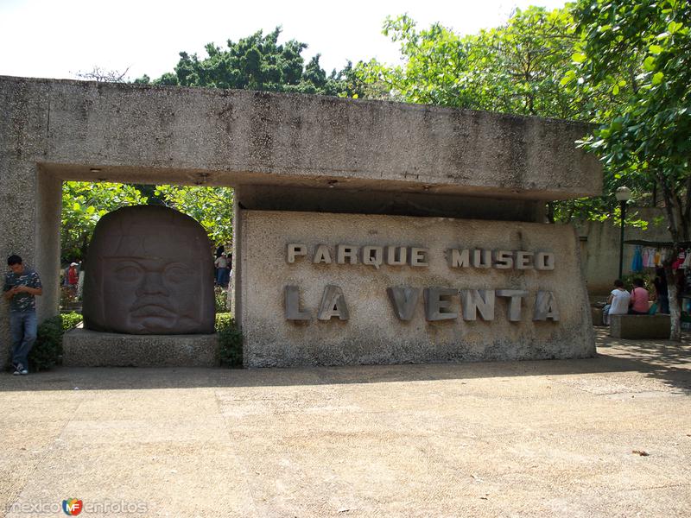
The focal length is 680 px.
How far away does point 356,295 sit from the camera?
9445 mm

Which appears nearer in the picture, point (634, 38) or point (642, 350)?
point (634, 38)

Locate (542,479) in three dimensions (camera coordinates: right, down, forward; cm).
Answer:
(135, 152, 468)

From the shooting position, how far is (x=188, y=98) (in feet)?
28.4

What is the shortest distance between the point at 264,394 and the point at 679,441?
13.0ft

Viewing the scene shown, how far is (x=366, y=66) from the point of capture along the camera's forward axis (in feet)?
58.1

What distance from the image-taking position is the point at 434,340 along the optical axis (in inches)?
384

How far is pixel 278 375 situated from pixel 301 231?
2.04 metres

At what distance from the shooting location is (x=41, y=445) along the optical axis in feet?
16.5

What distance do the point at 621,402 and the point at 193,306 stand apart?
216 inches

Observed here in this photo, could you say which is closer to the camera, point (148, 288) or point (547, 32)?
point (148, 288)

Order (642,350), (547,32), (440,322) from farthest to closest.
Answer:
(547,32) → (642,350) → (440,322)

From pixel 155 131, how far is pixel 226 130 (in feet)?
2.88

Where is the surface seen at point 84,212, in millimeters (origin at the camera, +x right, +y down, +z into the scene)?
(-5423, -959, 14141)

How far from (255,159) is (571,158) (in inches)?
184

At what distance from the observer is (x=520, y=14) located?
47.4 feet

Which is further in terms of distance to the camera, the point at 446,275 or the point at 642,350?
the point at 642,350

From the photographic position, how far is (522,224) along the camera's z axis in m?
10.4

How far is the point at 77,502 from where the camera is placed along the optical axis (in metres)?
3.97

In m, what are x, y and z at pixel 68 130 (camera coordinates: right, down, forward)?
(-3.41, -1.58, 8.38)

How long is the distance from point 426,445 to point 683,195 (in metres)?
18.3

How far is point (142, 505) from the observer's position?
13.1 feet

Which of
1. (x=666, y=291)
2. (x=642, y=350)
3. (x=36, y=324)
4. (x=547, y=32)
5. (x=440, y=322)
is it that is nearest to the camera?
(x=36, y=324)
